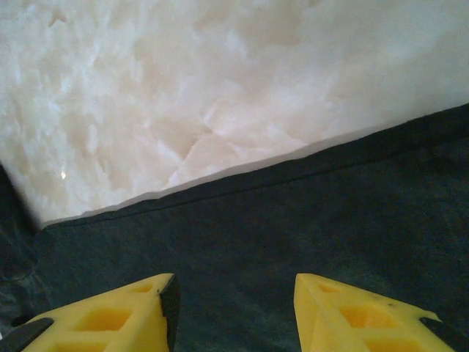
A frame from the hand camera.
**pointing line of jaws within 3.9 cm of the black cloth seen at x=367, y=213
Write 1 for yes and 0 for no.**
0

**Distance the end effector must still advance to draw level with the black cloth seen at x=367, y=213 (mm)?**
47

